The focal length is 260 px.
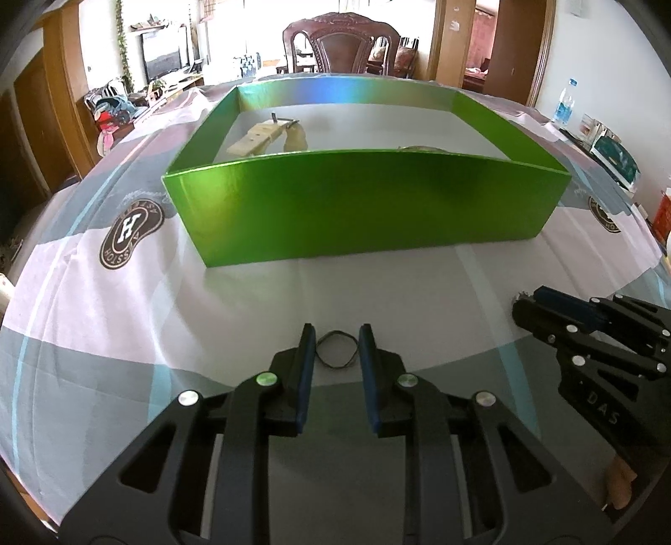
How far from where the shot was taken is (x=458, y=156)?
114mm

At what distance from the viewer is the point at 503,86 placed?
197.1 cm

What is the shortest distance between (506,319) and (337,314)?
110 mm

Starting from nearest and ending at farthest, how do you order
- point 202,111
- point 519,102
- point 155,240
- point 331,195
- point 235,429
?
point 235,429
point 331,195
point 155,240
point 202,111
point 519,102

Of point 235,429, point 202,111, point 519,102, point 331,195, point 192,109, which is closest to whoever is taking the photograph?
point 235,429

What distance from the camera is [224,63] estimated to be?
3300 mm

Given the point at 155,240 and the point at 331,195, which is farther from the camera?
the point at 155,240

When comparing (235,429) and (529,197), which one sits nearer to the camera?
(235,429)

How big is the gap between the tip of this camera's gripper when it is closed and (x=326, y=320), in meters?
0.010

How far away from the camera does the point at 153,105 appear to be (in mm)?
2112

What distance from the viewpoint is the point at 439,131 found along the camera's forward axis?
0.293 metres

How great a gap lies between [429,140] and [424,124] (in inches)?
1.01

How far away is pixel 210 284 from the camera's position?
0.147 meters

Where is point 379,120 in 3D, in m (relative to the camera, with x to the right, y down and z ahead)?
(0.053, -0.179, 0.280)

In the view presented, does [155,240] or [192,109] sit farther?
[192,109]

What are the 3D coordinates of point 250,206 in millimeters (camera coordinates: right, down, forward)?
(-43, -30, 123)

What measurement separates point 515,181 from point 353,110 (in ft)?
0.694

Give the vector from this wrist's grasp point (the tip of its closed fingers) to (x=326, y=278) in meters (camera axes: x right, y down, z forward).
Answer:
(-0.006, -0.027, 0.024)

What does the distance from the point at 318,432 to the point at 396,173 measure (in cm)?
12.9

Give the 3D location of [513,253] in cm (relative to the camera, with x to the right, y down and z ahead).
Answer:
(14.3, -1.0, 17.3)

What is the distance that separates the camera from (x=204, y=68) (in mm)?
3259

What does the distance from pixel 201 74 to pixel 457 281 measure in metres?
5.194

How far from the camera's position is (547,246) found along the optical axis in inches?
7.14

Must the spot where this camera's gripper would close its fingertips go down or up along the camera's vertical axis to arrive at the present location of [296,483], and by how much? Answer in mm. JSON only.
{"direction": "down", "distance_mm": 62}

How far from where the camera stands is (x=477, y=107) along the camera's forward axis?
0.731 ft

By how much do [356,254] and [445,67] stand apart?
7.735 ft

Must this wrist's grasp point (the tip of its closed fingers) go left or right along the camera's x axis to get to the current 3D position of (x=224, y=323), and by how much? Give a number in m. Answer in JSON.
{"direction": "left", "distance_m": 0.062}
